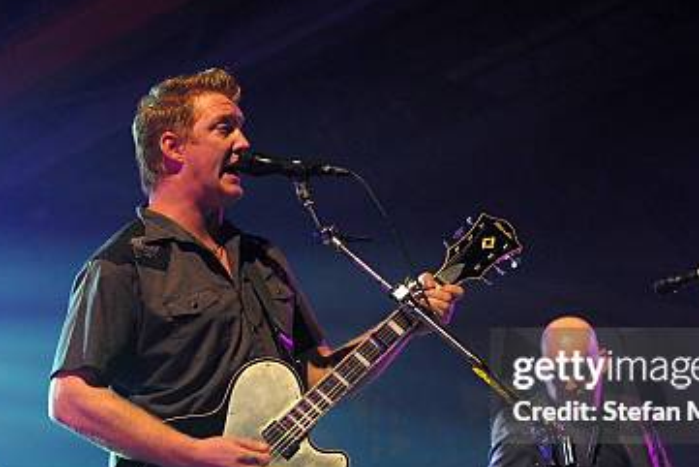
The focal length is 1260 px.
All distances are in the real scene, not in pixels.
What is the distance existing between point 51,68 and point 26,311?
218 centimetres

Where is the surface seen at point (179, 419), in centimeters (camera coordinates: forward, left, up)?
(310, 42, -46)

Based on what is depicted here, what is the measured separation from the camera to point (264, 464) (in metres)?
3.01

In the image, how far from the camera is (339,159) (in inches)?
318

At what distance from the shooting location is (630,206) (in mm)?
8736

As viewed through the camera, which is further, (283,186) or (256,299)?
(283,186)

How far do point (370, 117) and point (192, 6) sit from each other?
2219 mm

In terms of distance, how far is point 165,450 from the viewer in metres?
2.95

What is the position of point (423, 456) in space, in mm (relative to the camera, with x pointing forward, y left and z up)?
(8288, -485, -1467)

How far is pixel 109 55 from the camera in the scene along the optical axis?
6.19 m

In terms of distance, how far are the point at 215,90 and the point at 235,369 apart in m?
0.85

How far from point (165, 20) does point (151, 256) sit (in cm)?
295

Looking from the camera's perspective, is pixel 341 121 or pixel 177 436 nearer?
pixel 177 436

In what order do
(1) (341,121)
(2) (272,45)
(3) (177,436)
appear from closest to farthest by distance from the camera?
1. (3) (177,436)
2. (2) (272,45)
3. (1) (341,121)

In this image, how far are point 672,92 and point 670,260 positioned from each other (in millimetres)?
1318

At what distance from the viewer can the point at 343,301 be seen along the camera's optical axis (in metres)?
8.37

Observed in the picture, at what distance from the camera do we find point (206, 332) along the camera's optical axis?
10.6 feet

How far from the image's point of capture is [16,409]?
26.1ft

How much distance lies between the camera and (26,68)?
6.29 meters

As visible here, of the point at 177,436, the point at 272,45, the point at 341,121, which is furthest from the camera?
the point at 341,121

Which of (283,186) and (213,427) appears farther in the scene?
(283,186)

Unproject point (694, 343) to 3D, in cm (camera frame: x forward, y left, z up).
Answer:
(807, -222, -71)

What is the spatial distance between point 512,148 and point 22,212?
308 centimetres
